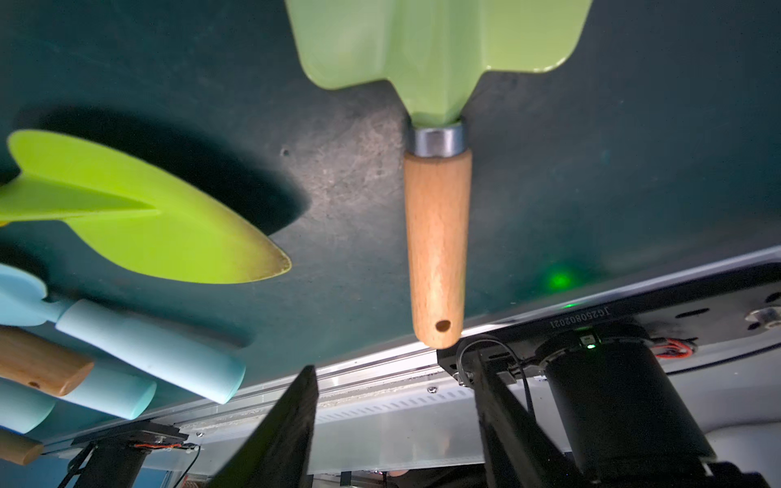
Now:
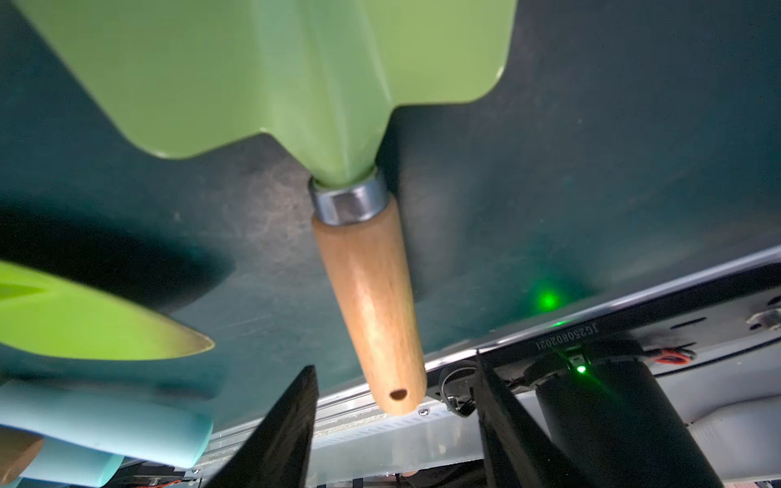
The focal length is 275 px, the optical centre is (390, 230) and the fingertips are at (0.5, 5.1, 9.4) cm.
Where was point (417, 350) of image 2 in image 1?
[463, 288]
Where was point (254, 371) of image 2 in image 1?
[293, 320]
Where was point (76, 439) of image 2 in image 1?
[132, 361]
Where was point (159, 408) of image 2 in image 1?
[201, 347]
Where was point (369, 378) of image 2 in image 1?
[421, 308]
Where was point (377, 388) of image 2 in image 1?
[426, 317]
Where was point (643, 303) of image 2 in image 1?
[650, 291]
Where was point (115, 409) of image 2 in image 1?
[167, 340]
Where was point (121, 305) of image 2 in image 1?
[224, 223]
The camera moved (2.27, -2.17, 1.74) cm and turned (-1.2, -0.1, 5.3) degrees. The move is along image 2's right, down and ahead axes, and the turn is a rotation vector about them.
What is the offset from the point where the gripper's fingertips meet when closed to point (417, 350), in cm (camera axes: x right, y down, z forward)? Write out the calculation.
Match in image 1: (463, 288)
Lens distortion: small
Without the rotation = (463, 288) rotated by (1.2, 0.1, -5.3) degrees = (468, 275)
Shift in y = 275 - 350 = -75 px
Pixels from centre = 275 - 230 = 45 px
Depth = (focal length · move down - pixels from centre · move ahead) / shift = (275 · (-2.17) - 45 · 1.74) / (-75) = (-596.75 - 78.3) / (-75) = -675.05 / (-75) = 9.0 cm
Right of the camera ≈ 0.9 cm
Down from the camera ≈ 3.7 cm
From the fingertips = (right, down, depth) - fingertips = (0.9, 3.7, 9.0) - (0.5, 5.1, 9.4) = (0.4, -1.4, -0.4) cm
Between the fingers? maybe
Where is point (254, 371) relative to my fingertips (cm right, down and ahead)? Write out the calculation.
Match in image 1: (293, 320)
Lens distortion: small
Without the rotation = (293, 320) rotated by (1.2, 0.1, -5.3) degrees = (303, 322)
Shift in x = 303 - 254 = 49 px
Pixels from centre = 303 - 390 = -87 px
Depth = (focal length · move right - pixels from centre · move ahead) / shift = (275 · 2.27 - (-87) · 1.74) / 49 = (624.25 - (-151.38)) / 49 = 775.63 / 49 = 15.8 cm
Right of the camera ≈ -7.8 cm
Down from the camera ≈ 7.6 cm
From the fingertips = (right, down, depth) - fingertips = (-7.8, 7.6, 15.8) - (0.5, 5.1, 9.4) = (-8.3, 2.5, 6.4) cm
Between the fingers? no
